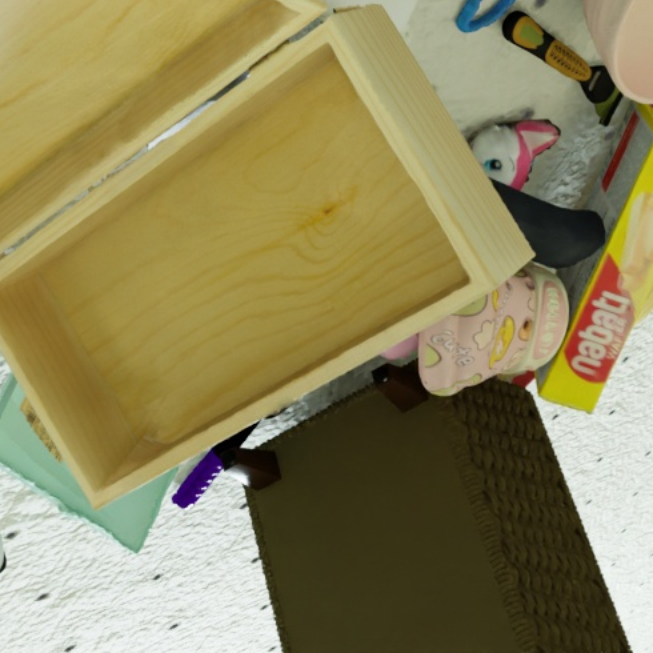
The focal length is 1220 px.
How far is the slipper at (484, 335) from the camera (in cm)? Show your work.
Edge pixels: (422, 385), (567, 296)
True span across the view ≈ 11.0 cm
Span in pixels = √((567 − 422)² + (385 − 296)²) = 170 px
Depth = focal length × true span / span in pixels = 1220 × 11.0 / 170 = 78.9 cm
